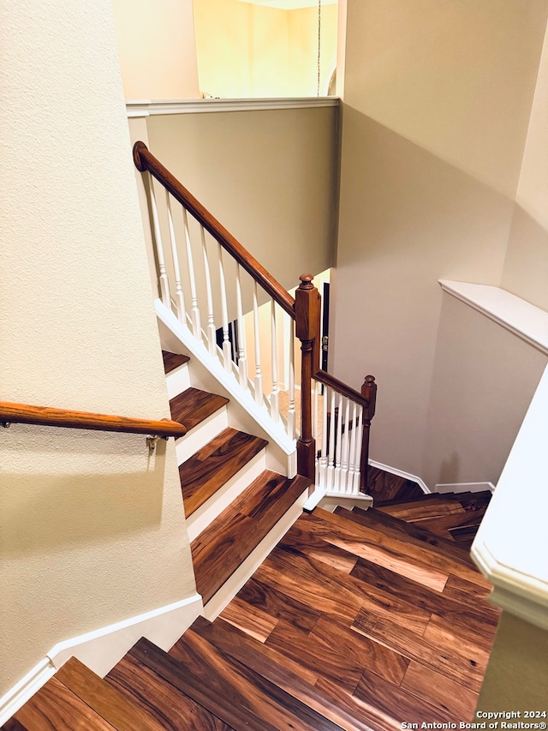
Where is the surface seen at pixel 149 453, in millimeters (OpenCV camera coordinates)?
(-374, 265, 1483)

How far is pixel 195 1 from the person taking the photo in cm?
534

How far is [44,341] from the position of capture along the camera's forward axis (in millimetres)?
1136

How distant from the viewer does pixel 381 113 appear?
3723 millimetres

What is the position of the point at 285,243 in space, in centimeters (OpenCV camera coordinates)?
(9, -94, 381)

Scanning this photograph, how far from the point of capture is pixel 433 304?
4.02 meters

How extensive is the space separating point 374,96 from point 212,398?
2676 mm

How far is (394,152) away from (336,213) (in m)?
0.69

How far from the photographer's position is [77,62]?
102 cm

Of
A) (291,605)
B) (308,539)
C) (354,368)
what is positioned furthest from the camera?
(354,368)

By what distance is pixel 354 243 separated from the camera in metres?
4.24

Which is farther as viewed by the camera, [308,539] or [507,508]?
[308,539]

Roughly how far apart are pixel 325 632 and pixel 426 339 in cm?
277

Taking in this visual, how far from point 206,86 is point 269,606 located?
18.6 feet

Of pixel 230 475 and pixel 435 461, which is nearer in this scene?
pixel 230 475

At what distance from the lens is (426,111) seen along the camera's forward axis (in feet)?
11.7

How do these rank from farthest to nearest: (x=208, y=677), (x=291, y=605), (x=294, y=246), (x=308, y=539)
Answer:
(x=294, y=246) > (x=308, y=539) > (x=291, y=605) > (x=208, y=677)

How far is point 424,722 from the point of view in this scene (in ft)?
5.17

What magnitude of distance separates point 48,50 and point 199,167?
2.03 metres

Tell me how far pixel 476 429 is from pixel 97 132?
3409 millimetres

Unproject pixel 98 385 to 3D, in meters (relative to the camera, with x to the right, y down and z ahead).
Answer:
(-0.46, 0.05, 1.28)

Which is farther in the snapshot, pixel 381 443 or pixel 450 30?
pixel 381 443

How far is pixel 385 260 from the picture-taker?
13.6 feet
